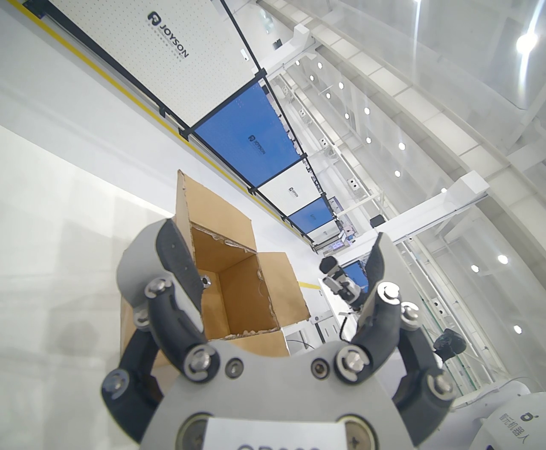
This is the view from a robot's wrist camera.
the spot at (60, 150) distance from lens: 98.0 cm
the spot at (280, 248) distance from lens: 355.1 cm
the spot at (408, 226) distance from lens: 483.8 cm
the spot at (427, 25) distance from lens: 366.2 cm
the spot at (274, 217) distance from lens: 417.9 cm
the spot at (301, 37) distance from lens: 561.6 cm
